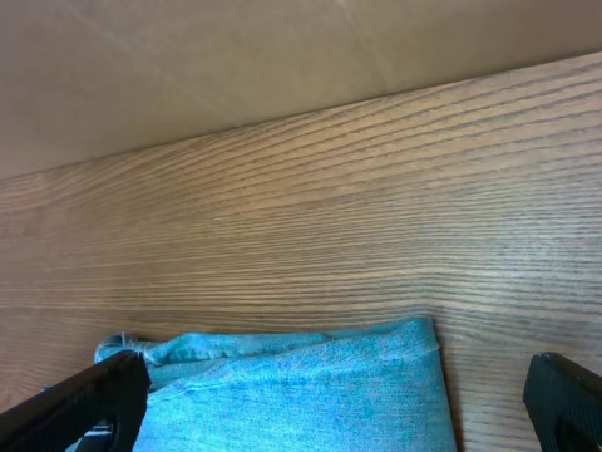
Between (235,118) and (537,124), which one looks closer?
(537,124)

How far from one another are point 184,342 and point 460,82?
274 millimetres

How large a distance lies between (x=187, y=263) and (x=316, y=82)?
0.192 m

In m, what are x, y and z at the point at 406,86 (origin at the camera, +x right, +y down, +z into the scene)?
(0.079, -0.103, 0.294)

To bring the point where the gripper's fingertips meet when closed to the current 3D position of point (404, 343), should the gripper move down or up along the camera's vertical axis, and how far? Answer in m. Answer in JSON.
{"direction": "down", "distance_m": 0.031}

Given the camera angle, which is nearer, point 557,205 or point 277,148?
point 557,205

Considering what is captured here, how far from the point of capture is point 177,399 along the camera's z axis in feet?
0.953

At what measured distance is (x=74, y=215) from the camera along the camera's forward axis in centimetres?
47.6

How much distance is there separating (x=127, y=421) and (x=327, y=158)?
0.828 ft

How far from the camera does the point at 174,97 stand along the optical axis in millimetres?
335

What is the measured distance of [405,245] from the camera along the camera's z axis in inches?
10.64

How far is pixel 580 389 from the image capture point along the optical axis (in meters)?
0.071

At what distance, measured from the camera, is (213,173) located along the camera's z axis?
1.239ft

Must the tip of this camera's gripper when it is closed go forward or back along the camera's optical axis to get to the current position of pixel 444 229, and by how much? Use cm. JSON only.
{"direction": "forward", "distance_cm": 16.4}

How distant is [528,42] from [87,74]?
30.7 cm

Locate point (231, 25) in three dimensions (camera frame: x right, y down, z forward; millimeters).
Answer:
(-42, -122, 251)

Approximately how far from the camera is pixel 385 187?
28.7 cm

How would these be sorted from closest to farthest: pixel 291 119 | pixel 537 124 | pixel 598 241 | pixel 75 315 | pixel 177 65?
pixel 598 241, pixel 537 124, pixel 177 65, pixel 291 119, pixel 75 315

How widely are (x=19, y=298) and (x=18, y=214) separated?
0.111 metres

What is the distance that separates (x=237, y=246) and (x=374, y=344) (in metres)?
0.158

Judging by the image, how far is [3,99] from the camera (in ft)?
1.175

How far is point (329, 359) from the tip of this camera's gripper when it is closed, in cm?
14.7

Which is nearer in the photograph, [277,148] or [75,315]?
[277,148]

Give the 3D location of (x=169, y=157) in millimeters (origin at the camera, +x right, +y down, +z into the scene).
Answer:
(-128, -67, 413)

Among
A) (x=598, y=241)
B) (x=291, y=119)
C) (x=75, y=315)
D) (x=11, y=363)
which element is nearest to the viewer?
(x=598, y=241)

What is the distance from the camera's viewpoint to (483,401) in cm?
22.6

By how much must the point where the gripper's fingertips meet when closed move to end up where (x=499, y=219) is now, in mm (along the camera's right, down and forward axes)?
(115, -39, 148)
